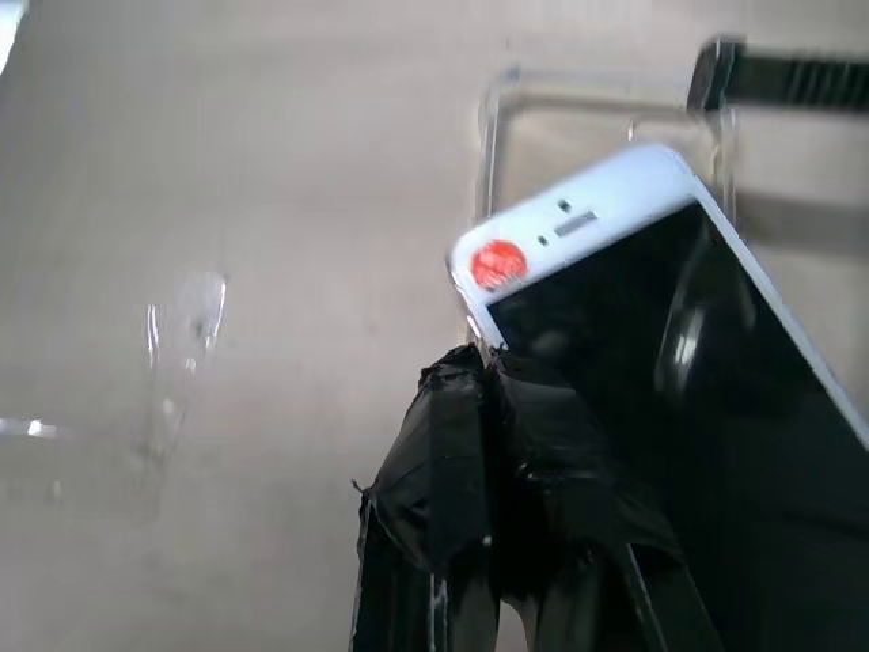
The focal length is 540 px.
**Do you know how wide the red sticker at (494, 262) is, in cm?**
Roughly 1.1 cm.

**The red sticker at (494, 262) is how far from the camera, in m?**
Roughly 0.112 m.

